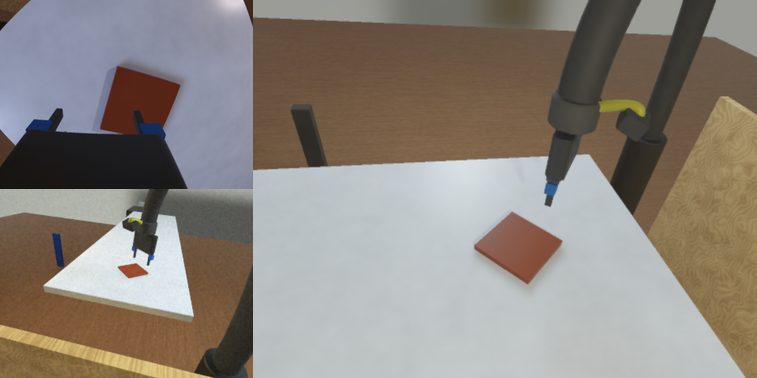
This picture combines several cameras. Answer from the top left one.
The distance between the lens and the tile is twenty-two centimetres.
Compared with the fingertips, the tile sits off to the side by five centimetres to the right.
